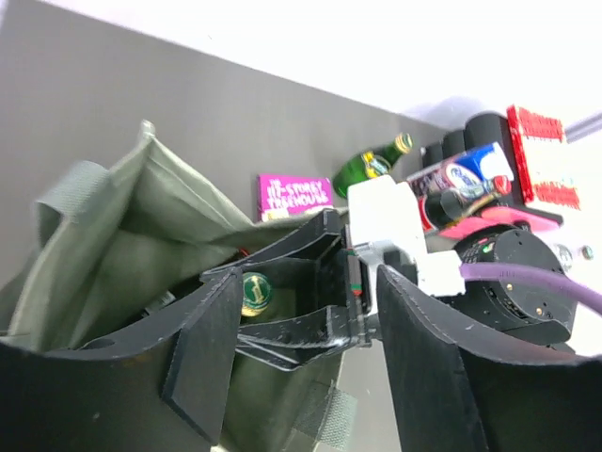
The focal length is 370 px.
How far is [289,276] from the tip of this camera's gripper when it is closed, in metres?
0.13

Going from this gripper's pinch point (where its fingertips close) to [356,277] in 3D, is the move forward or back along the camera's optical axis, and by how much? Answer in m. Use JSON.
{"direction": "forward", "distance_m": 0.076}

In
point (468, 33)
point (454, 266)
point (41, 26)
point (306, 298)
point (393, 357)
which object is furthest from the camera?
point (468, 33)

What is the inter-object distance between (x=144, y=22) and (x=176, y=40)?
0.183 feet

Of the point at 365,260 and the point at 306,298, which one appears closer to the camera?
the point at 365,260

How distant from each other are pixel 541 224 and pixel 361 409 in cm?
47.0

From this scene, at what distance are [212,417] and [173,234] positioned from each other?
1.222ft

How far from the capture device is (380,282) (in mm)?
139

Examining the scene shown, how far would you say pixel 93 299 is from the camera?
474 millimetres

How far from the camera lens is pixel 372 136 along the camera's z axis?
0.78 meters

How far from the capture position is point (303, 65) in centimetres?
69.9

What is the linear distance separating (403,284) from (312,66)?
26.32 inches

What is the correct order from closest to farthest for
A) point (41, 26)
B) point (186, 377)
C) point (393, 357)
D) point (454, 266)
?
point (186, 377) < point (393, 357) < point (454, 266) < point (41, 26)

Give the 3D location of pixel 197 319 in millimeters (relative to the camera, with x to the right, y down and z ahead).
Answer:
(-27, 23, 92)

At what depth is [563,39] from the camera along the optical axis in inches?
25.10

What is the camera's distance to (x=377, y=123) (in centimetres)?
80.3

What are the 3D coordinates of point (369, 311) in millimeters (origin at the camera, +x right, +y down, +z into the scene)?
(38, 50, 218)

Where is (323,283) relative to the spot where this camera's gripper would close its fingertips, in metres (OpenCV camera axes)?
(0.011, 0.021, 0.107)

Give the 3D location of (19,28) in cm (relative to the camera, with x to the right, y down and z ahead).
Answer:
(-42.1, -29.0, 53.5)

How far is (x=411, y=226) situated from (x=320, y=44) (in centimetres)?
57.1

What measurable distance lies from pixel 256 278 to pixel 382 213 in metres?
0.11

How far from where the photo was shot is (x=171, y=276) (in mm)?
526

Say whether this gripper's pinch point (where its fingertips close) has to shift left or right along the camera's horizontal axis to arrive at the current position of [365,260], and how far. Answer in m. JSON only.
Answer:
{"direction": "right", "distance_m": 0.029}

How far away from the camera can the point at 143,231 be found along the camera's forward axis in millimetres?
477

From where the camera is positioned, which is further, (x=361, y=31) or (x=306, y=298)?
(x=361, y=31)

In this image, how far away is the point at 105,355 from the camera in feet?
0.20

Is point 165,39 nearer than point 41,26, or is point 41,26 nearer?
point 41,26
